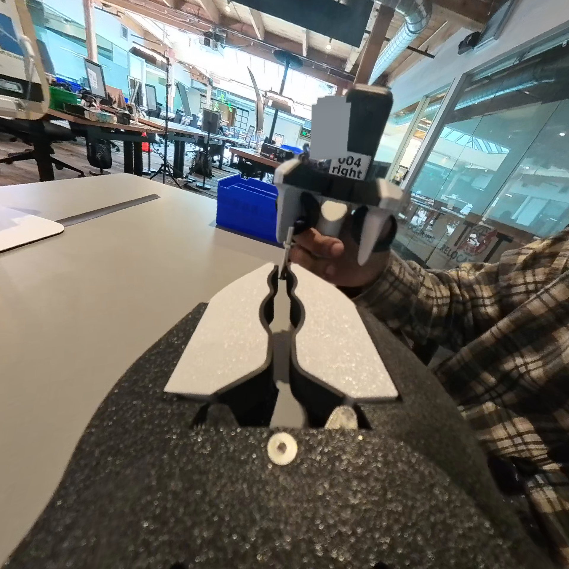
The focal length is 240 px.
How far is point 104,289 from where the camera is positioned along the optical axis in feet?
0.951

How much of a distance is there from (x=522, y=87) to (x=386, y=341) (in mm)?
3673

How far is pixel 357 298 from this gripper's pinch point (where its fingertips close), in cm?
20.6

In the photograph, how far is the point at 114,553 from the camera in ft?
0.121

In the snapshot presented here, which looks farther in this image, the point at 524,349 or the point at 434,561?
the point at 524,349

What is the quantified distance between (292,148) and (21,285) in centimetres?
291.0

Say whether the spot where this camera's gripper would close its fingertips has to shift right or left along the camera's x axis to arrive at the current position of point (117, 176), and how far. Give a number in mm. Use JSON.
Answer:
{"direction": "left", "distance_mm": 484}

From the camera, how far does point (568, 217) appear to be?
1644mm

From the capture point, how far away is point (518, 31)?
7.786 feet

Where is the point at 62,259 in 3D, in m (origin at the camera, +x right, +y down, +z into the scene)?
(-0.292, -0.033, 0.314)

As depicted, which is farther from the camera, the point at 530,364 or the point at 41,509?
the point at 530,364

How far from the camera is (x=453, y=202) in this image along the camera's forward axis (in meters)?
2.832

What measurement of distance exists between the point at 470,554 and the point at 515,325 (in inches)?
14.28

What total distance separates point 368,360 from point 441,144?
4423 mm

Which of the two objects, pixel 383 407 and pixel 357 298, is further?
pixel 357 298

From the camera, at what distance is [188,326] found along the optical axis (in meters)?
0.084

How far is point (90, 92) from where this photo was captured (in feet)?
7.842

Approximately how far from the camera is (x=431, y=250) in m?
3.092

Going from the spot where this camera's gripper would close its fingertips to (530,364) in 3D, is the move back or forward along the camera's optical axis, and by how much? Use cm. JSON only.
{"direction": "forward", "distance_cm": 13.5}

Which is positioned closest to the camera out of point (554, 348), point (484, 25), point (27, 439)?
point (27, 439)

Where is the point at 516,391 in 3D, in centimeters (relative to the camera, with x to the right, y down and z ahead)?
(28.2, 13.0, 28.9)

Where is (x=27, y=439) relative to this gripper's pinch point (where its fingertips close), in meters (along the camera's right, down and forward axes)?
(-0.165, 0.110, 0.010)

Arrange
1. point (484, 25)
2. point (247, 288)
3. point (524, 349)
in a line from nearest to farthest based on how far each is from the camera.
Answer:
point (247, 288), point (524, 349), point (484, 25)

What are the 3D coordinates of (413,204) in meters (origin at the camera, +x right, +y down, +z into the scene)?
(2.006, -1.254, 3.720)

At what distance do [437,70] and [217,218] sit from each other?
17.591ft

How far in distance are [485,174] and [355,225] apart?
3.191m

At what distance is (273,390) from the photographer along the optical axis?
0.237m
